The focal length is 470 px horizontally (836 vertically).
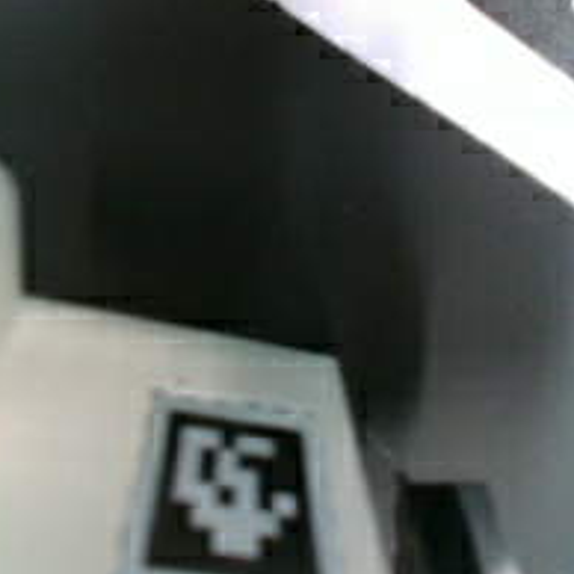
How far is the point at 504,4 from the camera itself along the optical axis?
0.08 m

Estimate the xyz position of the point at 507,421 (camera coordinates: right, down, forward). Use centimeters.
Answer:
(4.4, 1.5, 9.4)

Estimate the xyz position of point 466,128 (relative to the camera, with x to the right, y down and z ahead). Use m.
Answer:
(0.031, -0.015, 0.080)

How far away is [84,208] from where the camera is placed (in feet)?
0.26

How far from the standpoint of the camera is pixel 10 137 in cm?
7.7

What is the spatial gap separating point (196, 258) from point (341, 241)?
0.085ft

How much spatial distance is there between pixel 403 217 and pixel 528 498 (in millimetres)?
46

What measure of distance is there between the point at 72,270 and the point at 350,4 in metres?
0.05

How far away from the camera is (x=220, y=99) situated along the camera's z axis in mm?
77

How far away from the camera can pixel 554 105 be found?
80 millimetres

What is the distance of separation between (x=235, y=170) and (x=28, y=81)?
1.31 inches

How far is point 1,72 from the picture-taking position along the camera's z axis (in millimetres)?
75

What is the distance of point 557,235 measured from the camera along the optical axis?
0.09 meters

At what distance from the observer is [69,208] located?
0.261ft

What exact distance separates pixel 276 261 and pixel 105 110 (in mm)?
32

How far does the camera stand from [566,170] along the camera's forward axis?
8.2 cm

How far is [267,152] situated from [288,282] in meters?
0.01

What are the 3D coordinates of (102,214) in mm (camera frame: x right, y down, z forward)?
(-31, -7, 80)
